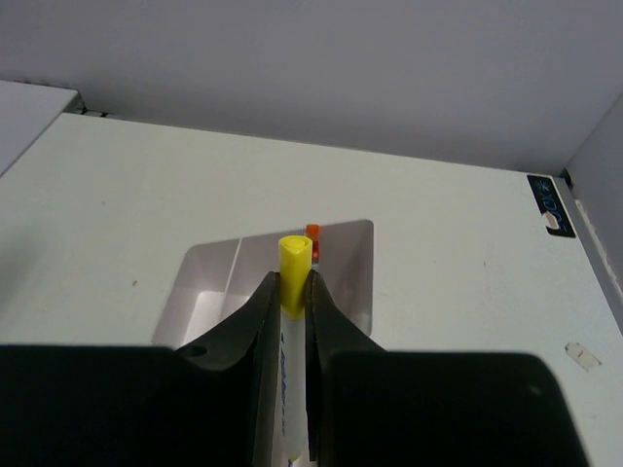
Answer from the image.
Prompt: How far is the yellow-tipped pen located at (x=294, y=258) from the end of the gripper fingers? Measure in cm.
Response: The yellow-tipped pen located at (x=294, y=258) sits 1.4cm from the gripper's fingertips.

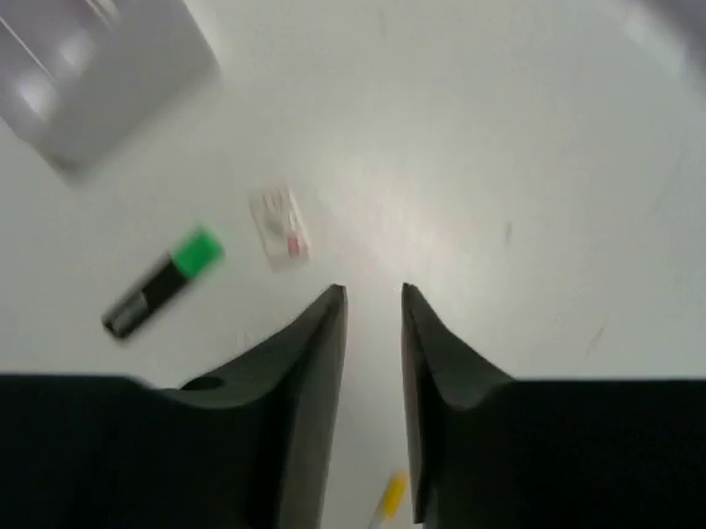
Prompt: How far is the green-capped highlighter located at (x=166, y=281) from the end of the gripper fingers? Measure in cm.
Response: The green-capped highlighter located at (x=166, y=281) sits 30.5cm from the gripper's fingertips.

